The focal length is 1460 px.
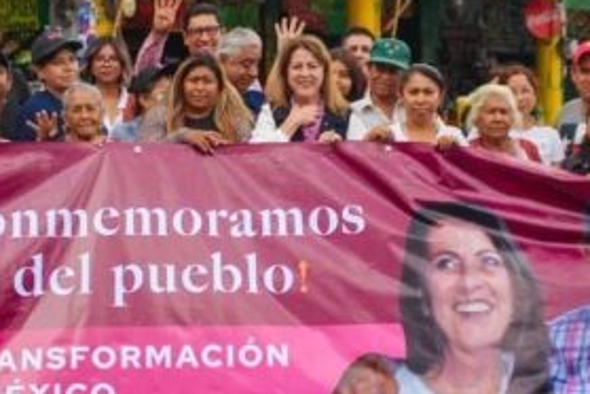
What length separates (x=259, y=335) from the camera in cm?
585

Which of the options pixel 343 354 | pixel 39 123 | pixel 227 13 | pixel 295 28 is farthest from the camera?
pixel 227 13

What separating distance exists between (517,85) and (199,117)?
2178 millimetres

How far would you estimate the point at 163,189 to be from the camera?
6.10 m

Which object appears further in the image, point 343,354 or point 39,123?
point 39,123

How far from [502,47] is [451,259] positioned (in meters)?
13.2

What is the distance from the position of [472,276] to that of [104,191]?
5.11 feet

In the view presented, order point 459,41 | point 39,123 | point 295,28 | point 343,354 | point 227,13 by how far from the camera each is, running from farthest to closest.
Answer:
point 459,41 → point 227,13 → point 295,28 → point 39,123 → point 343,354

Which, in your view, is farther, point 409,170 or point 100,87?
point 100,87

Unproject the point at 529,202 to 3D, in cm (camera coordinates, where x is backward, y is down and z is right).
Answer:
(-613, 2, 98)

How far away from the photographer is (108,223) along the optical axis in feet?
19.7

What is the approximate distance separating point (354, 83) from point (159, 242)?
2.14 meters

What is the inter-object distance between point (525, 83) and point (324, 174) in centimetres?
224

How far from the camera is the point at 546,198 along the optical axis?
6130 millimetres

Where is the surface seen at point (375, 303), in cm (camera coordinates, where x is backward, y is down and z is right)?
(-594, 43, 33)

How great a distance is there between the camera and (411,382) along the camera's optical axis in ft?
19.0

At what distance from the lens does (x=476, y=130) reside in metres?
6.63

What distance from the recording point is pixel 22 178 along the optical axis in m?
6.04

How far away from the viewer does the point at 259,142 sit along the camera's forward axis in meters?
6.23

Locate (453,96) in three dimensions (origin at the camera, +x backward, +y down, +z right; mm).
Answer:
(-18657, -1282, 2022)

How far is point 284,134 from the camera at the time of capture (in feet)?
22.9

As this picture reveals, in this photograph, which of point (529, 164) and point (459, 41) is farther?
point (459, 41)

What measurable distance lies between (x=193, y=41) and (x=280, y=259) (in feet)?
7.70
